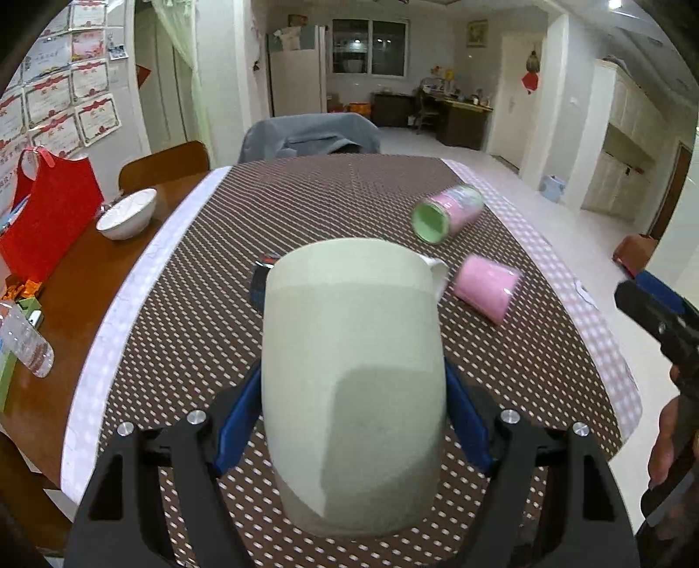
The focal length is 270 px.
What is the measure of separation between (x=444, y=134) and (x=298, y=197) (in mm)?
3831

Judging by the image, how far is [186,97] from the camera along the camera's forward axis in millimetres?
1417

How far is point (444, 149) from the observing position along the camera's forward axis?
126.07 inches

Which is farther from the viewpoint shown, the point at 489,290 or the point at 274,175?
the point at 274,175

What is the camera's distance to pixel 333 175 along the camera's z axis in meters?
0.574

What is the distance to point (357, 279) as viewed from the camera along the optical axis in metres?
0.087

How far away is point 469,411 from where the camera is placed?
0.252 feet

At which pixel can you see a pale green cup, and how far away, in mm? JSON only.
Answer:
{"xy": [354, 372], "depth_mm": 78}

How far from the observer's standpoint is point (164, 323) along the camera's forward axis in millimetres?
279

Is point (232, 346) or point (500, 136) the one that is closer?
point (232, 346)

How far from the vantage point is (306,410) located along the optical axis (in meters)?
0.076

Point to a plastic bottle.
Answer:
(26,345)

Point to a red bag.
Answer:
(48,219)

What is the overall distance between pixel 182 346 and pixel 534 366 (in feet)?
1.318

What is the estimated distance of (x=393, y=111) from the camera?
3.832m

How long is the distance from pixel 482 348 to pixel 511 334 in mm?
49

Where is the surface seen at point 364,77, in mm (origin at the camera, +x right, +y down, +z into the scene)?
(231, -3812, 3657)

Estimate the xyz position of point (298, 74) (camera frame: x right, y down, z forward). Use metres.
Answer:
(-0.705, -2.878, 2.635)

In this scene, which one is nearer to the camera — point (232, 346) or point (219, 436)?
point (219, 436)

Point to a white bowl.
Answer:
(127, 214)

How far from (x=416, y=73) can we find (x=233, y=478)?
18.074ft
